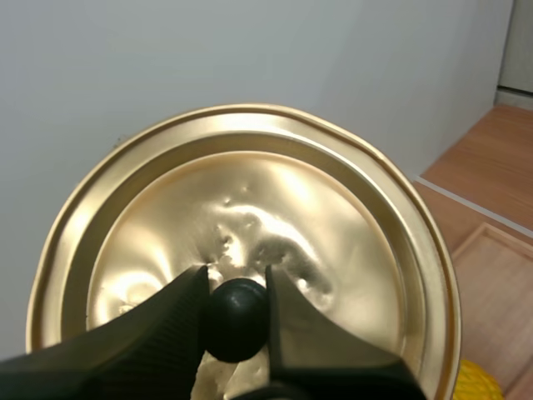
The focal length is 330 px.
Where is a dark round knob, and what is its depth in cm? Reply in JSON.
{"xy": [234, 322], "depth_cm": 11.1}
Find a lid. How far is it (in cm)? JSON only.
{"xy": [239, 189], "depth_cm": 14.5}
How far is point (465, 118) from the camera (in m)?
0.649
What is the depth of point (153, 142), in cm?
14.2
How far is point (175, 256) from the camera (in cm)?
14.3
